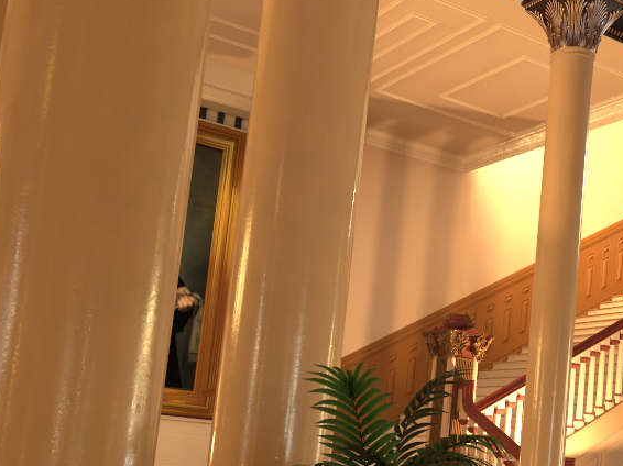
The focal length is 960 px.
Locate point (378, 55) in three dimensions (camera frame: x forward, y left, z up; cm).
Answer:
(1069, -72, 192)

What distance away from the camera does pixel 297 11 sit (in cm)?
286

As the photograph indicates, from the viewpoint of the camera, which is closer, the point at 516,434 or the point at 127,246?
the point at 127,246

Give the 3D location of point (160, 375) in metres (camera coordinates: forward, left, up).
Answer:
(1.64, 0.25, -0.24)

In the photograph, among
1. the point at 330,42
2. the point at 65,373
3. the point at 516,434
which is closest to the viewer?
the point at 65,373

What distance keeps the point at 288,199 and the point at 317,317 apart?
0.34 m

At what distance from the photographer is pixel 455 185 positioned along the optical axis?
13620mm

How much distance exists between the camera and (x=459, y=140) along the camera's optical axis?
1304 centimetres

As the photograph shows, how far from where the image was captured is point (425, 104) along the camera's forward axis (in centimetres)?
1194

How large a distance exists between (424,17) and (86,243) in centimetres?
855

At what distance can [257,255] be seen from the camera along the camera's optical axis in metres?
2.71

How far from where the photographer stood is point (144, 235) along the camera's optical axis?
1.61 meters

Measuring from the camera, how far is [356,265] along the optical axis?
41.4 ft

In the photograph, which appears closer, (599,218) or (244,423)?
(244,423)

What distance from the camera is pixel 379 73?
11.2 meters

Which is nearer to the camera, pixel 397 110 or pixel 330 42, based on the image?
pixel 330 42

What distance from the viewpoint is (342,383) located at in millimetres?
1909

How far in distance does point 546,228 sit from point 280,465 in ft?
17.9

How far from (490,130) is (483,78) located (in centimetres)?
165

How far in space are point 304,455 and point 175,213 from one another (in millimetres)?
1131

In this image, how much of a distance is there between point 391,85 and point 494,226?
3.37 m

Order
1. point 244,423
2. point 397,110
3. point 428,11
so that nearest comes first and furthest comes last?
point 244,423, point 428,11, point 397,110

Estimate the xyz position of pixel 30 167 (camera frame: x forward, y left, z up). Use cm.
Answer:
(158, 44, 10)
